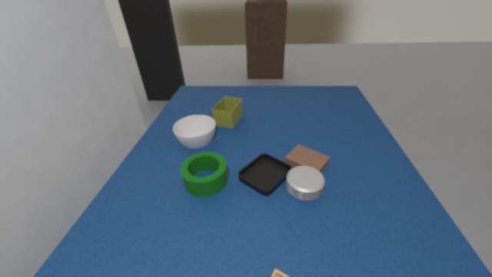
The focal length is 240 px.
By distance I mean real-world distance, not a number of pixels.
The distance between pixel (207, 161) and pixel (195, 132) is 19.0 centimeters.
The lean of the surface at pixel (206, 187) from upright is 0°.
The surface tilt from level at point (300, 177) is 0°.
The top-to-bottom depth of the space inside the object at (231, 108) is 5.8 centimeters.
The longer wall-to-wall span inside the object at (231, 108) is 9.8 centimeters.
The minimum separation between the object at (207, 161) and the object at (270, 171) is 2.6 centimeters.
